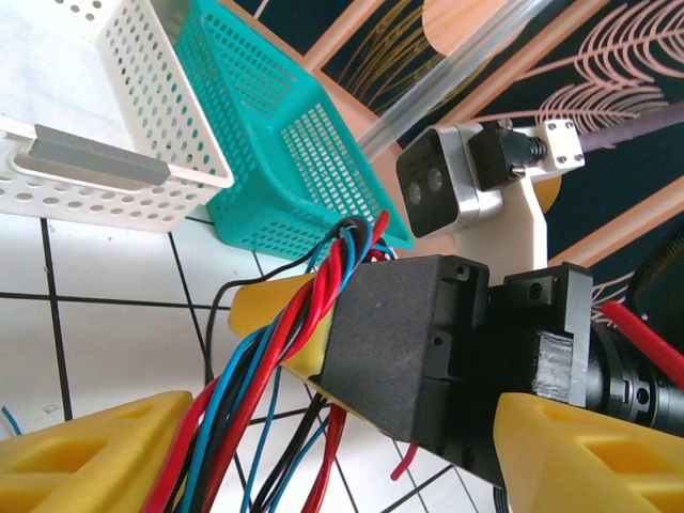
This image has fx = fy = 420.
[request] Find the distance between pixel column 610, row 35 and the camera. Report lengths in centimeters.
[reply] about 69.3 centimeters
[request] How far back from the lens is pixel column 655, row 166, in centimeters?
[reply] about 64.1 centimeters
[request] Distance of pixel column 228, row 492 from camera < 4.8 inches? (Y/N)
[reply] N
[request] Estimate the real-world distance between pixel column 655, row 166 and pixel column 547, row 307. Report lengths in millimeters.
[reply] about 684 millimeters
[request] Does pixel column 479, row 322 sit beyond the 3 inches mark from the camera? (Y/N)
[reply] Y
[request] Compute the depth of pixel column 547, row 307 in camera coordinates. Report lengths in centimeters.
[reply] about 12.7 centimeters
